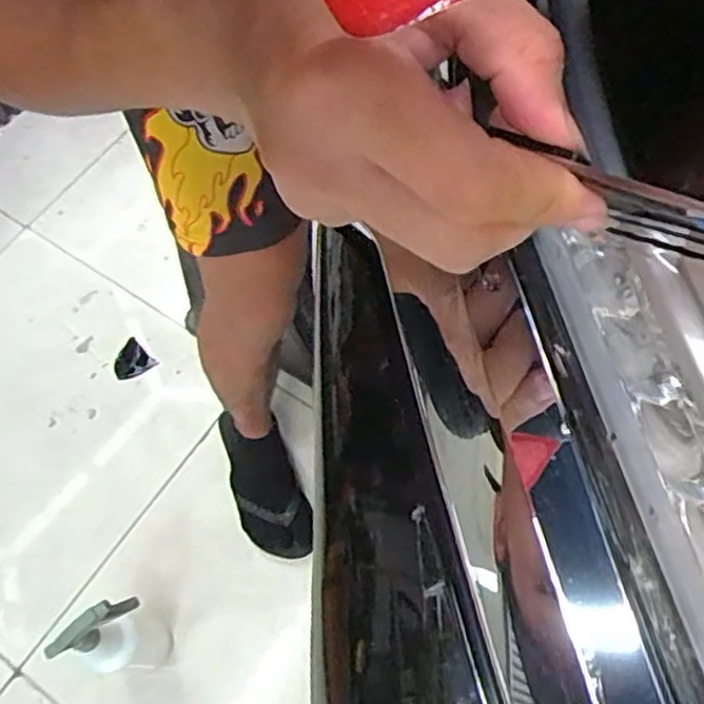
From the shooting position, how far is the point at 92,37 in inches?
10.73

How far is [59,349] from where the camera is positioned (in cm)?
125.3

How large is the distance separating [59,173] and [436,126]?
1.480 meters

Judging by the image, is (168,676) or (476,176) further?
(168,676)

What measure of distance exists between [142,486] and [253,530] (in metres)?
0.217

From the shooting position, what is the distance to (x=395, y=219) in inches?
7.36

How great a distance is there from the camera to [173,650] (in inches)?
40.77

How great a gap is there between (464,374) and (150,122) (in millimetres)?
403

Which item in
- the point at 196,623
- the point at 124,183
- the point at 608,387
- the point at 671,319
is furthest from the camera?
the point at 124,183

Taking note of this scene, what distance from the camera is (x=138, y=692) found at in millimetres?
1057

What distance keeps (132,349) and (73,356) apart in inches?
4.08

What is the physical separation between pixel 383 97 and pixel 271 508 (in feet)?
3.208

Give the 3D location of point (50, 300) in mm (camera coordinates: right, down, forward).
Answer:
(-585, -99, 1337)

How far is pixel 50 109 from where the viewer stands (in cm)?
34.9

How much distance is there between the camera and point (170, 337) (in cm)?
130.4

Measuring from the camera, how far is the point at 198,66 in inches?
9.74

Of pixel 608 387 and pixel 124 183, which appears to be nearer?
pixel 608 387

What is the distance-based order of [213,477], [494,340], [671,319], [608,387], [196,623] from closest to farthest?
[671,319] < [608,387] < [494,340] < [196,623] < [213,477]

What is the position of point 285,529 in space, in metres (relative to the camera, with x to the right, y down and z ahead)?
(-0.105, 0.278, 1.082)

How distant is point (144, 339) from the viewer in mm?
1294

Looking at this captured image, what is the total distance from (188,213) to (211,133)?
0.089 meters

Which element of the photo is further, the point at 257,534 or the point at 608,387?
the point at 257,534

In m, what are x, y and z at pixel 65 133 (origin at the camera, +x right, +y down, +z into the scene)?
(-0.618, -0.472, 1.489)
